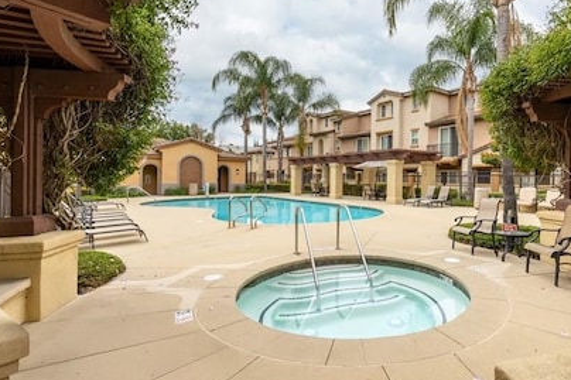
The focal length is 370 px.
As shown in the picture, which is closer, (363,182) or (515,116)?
(515,116)

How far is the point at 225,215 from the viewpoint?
56.9ft

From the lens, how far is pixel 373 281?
639 centimetres

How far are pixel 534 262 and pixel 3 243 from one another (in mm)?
7941

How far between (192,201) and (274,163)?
17969mm

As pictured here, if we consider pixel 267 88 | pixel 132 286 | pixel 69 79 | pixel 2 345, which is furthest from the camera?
pixel 267 88

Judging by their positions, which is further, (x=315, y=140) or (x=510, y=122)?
(x=315, y=140)

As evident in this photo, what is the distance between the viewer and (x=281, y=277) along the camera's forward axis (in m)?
6.35

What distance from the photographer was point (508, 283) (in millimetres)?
5203

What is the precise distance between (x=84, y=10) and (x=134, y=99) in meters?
3.14

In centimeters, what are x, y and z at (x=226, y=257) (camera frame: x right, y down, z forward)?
(-109, 132, 716)

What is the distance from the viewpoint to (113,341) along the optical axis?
3.73 meters

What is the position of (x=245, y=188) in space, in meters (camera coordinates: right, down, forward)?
(-3.62, -0.08, 35.08)

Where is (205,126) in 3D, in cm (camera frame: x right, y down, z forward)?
(-1136, -920, 5484)

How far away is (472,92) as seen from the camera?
1801 centimetres

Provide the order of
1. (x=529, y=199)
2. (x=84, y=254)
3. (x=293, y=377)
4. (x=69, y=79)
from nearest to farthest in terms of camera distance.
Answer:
(x=293, y=377) → (x=69, y=79) → (x=84, y=254) → (x=529, y=199)

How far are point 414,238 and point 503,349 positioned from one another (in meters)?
6.00

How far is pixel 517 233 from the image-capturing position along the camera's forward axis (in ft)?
21.9

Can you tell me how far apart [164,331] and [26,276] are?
166cm

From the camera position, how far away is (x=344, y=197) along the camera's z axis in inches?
1040

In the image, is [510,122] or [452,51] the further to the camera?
[452,51]

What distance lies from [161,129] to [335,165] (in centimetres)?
1897

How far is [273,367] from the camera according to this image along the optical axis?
312 cm
